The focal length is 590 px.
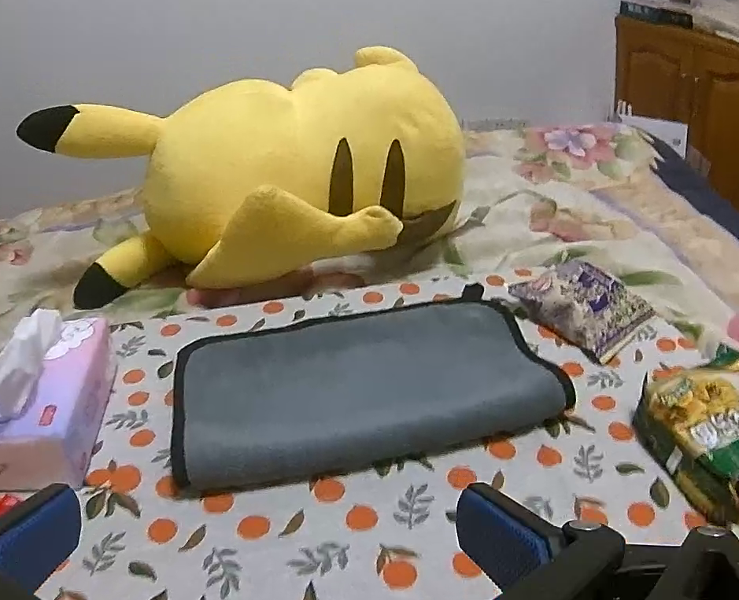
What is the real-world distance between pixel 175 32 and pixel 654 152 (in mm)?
1240

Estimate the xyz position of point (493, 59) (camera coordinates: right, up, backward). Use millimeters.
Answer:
(413, 759, -1722)

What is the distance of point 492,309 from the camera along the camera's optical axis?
0.55 metres

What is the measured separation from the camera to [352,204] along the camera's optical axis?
0.66 meters

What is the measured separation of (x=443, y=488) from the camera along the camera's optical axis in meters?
0.38

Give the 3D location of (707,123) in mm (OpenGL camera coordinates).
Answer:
(1002, 526, -1450)

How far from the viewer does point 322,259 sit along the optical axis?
69.2cm

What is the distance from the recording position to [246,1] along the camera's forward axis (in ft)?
4.79

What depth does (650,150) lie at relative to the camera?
3.329 feet

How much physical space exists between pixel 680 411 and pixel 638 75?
1711 mm

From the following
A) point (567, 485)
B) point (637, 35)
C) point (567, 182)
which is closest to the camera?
point (567, 485)

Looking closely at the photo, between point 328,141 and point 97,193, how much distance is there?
122.6cm

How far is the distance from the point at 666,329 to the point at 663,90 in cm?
143.3

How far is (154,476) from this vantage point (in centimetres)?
38.6

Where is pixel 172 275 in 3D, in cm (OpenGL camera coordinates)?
(-23.8, 3.2, -68.6)

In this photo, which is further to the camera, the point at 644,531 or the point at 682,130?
the point at 682,130

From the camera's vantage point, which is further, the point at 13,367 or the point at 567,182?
the point at 567,182

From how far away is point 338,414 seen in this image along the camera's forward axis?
1.380 ft

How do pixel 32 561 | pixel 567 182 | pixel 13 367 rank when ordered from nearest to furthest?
1. pixel 32 561
2. pixel 13 367
3. pixel 567 182

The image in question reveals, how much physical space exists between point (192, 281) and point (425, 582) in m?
0.45

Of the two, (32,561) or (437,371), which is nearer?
(32,561)

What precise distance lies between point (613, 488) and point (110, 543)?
34.6 centimetres

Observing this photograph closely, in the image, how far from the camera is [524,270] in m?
0.65
